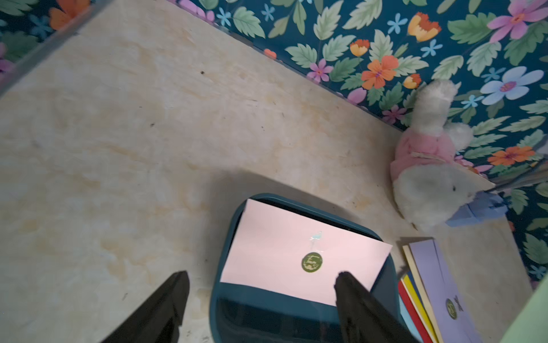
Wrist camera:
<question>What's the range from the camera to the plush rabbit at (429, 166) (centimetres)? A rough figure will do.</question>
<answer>Around 34 centimetres</answer>
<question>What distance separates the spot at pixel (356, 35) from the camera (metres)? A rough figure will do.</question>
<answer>Around 0.40 metres</answer>
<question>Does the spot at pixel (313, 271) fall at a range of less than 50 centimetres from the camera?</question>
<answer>Yes</answer>
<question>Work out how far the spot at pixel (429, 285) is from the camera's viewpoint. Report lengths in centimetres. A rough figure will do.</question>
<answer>Around 37 centimetres</answer>
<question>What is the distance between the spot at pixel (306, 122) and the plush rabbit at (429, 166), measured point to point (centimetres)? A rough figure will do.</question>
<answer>Around 24 centimetres</answer>
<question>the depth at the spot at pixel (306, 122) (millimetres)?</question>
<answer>Around 418 millimetres</answer>
